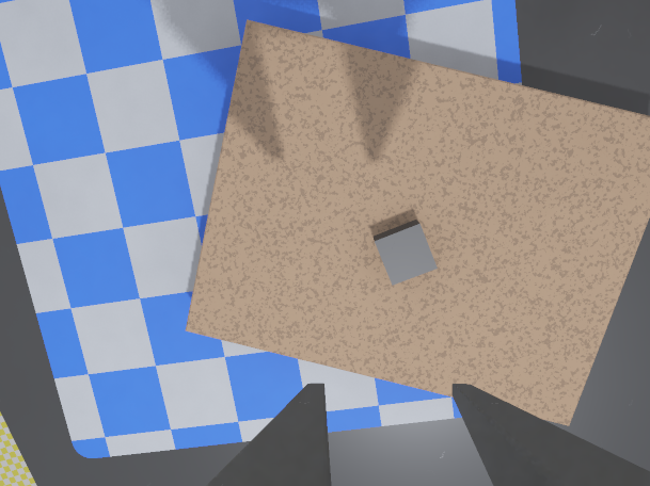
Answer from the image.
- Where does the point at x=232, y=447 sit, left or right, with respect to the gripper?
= left
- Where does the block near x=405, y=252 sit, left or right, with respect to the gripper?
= right
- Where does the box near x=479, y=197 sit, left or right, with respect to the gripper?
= right
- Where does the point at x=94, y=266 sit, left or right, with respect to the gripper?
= left
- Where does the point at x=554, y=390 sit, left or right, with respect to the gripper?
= right
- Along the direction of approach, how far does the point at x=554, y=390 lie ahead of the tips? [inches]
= 5
